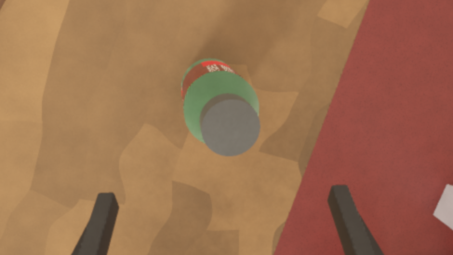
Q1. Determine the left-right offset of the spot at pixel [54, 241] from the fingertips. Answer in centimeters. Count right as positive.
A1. -13.8

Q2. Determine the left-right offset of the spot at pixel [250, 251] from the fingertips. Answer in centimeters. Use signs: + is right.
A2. 2.8

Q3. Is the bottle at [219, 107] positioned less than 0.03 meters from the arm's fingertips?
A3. Nope.

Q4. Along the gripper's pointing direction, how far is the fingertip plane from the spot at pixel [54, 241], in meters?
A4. 0.064

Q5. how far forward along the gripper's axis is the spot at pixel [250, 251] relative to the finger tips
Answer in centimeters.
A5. 7.0

